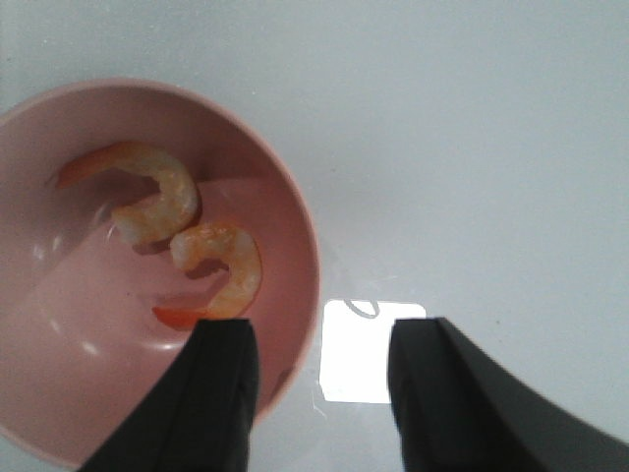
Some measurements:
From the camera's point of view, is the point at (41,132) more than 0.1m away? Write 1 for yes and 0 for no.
1
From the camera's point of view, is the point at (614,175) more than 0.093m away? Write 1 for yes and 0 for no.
1
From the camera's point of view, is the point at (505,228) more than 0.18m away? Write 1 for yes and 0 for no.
1
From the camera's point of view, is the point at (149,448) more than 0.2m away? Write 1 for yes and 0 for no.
0
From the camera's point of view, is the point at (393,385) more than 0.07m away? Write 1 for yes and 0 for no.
1
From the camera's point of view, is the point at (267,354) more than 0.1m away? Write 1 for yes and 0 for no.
1
